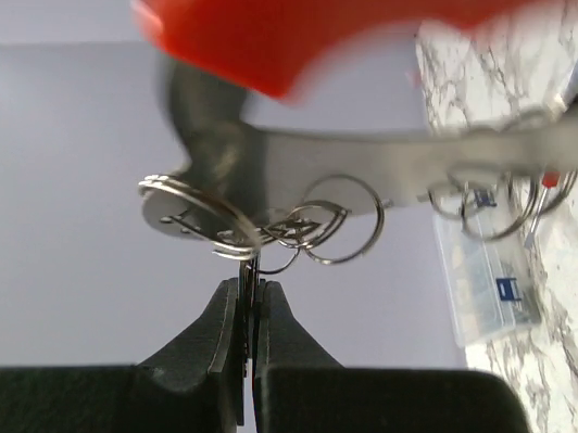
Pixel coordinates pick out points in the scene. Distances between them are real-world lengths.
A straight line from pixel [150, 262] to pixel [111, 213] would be 11.4 centimeters long.
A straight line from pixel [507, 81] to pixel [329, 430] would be 60.1 centimeters long.
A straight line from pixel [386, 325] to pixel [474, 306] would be 17.1 centimeters long.
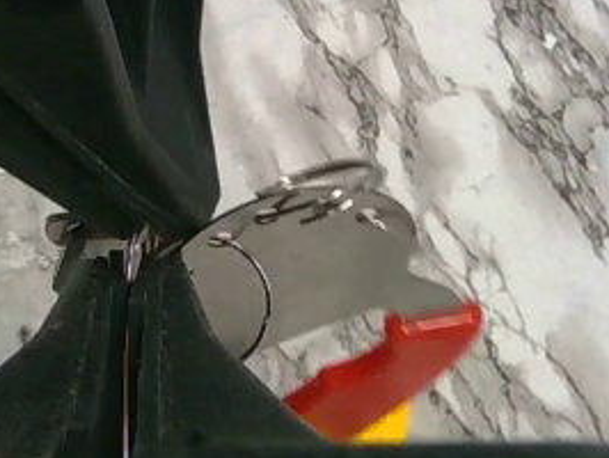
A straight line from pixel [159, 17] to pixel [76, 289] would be 4.2 centimeters long.
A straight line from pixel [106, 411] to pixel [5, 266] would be 19.1 centimeters long.
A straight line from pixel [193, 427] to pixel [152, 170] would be 5.2 centimeters long.
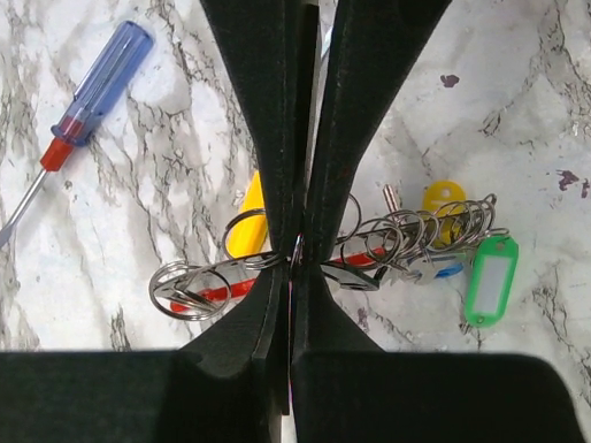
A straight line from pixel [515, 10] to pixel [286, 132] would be 20.0 centimeters long.
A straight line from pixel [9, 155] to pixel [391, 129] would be 30.6 centimeters long.
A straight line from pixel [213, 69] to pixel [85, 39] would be 12.0 centimeters long.
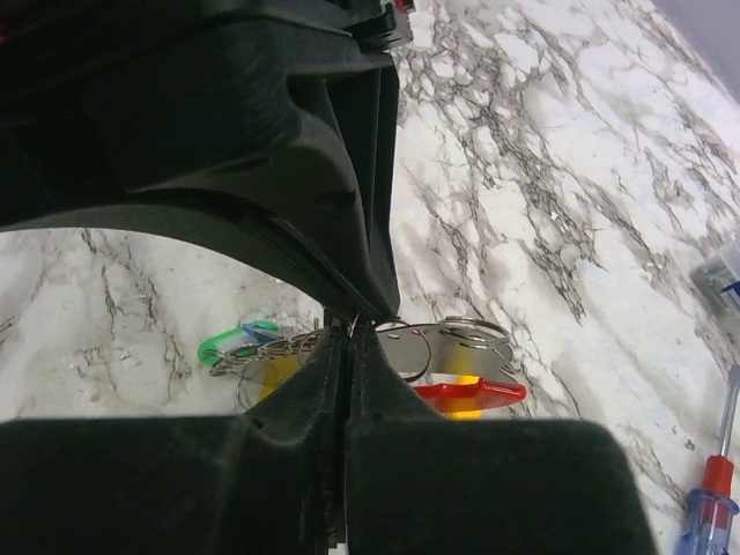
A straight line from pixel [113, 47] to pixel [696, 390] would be 38.6 centimeters long.
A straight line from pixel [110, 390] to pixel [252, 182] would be 21.9 centimeters long.
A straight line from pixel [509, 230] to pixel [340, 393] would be 28.5 centimeters long.
